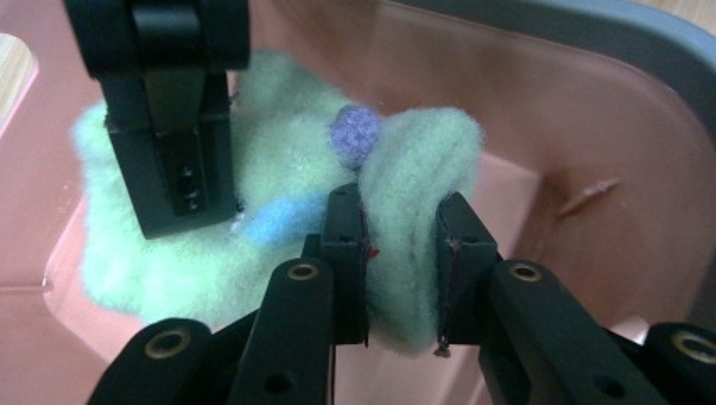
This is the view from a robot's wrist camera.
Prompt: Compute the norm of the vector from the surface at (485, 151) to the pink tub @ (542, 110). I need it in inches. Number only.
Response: 1.8

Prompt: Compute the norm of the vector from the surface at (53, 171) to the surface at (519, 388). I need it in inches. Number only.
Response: 9.5

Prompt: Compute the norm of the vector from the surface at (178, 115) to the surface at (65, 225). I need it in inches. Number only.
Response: 8.0

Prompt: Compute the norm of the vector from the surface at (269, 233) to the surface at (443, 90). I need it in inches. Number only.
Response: 3.2

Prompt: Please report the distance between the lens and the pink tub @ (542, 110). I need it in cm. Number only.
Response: 11.1

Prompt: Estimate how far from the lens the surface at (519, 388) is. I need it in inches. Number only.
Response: 2.5

